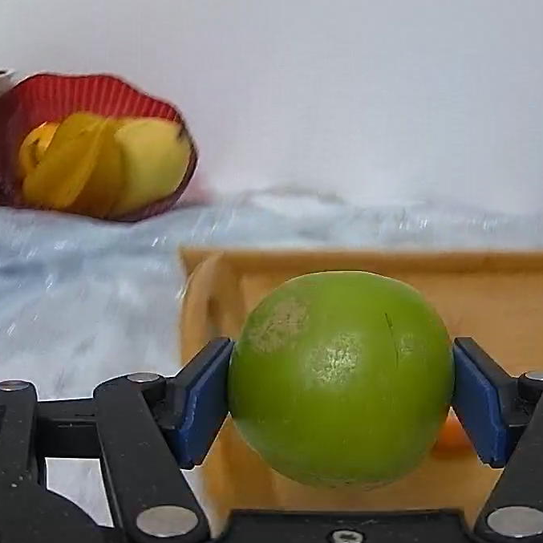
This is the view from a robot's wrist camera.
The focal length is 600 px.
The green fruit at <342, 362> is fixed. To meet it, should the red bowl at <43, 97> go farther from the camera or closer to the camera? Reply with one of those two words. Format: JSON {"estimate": "closer"}
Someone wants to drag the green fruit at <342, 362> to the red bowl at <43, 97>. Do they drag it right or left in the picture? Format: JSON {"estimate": "left"}
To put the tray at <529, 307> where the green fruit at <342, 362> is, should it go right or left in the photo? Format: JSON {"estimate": "left"}
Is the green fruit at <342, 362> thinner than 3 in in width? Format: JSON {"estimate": true}
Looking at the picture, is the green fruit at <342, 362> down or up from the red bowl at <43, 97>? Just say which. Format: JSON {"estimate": "down"}
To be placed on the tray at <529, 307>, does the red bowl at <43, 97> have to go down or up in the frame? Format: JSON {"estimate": "down"}
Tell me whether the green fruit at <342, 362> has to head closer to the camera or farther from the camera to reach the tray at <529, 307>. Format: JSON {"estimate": "farther"}
